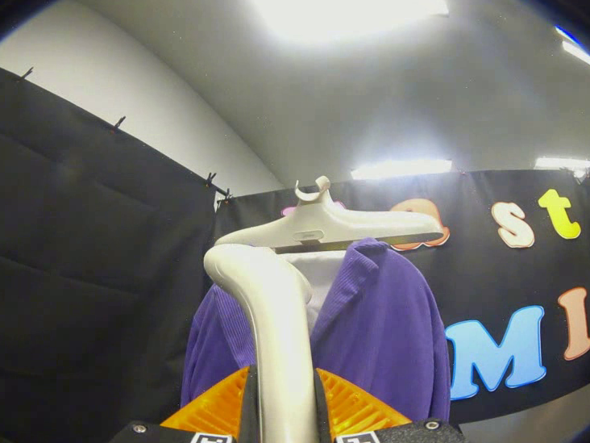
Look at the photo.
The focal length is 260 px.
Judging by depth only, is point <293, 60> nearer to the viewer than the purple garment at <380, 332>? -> no
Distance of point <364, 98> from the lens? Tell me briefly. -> 215.8 cm from the camera.
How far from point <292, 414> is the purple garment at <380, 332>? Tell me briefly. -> They're about 20.1 cm apart.
